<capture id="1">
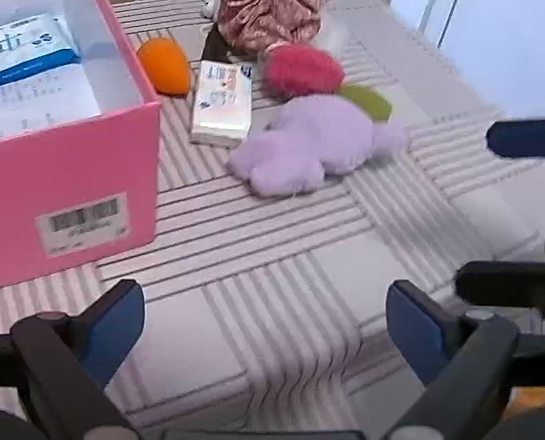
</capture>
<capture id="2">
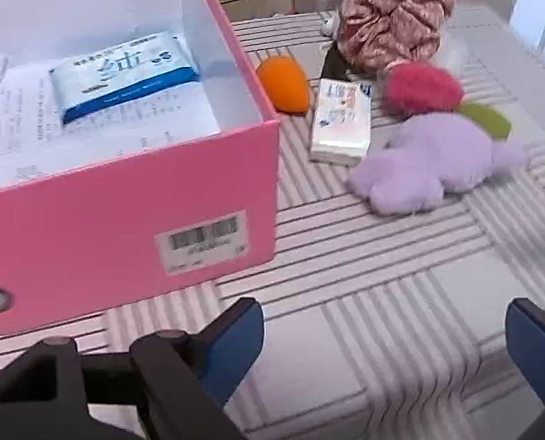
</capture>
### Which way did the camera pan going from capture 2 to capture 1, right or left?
right

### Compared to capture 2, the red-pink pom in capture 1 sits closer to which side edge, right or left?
left

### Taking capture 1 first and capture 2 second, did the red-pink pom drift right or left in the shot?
right

